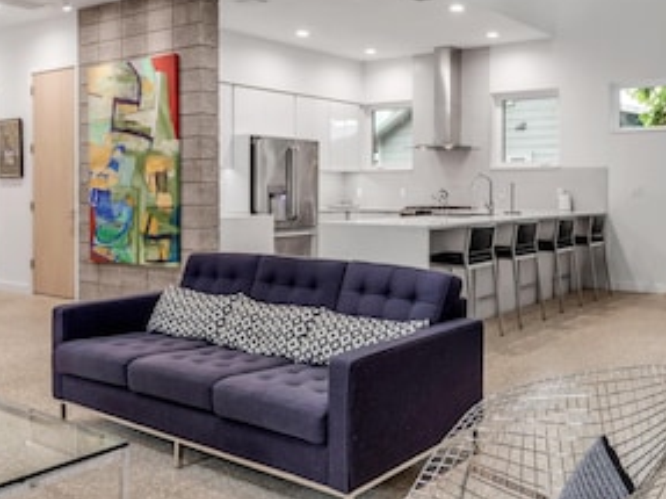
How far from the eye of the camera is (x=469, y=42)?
25.6 ft

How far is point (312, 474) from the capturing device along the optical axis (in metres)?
2.52

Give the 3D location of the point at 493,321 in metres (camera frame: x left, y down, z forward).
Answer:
(-1.40, 0.62, 5.71)

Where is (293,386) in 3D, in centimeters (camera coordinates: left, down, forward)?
(12, 51, 270)

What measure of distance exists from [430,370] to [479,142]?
5.92m

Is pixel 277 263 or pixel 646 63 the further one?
pixel 646 63

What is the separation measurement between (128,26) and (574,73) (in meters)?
4.59

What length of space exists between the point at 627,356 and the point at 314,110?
17.7 ft

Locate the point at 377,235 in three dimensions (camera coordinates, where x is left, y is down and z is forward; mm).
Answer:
(-384, -118, 5438)

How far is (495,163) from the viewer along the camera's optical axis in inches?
313

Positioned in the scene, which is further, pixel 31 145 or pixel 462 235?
pixel 31 145

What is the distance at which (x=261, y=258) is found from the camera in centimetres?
371

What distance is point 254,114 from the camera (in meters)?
7.85

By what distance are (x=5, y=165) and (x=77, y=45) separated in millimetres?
2008

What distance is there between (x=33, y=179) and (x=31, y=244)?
2.31ft

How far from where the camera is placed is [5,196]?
8.64m

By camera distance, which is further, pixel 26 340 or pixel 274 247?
pixel 274 247

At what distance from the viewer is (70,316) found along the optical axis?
3628mm

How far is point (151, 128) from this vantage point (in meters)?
6.38

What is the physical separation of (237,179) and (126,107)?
138 centimetres

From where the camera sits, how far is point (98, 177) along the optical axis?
6.97m

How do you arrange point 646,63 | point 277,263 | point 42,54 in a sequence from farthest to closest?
point 42,54 → point 646,63 → point 277,263

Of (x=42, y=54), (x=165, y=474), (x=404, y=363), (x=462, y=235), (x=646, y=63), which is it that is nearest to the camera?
(x=404, y=363)
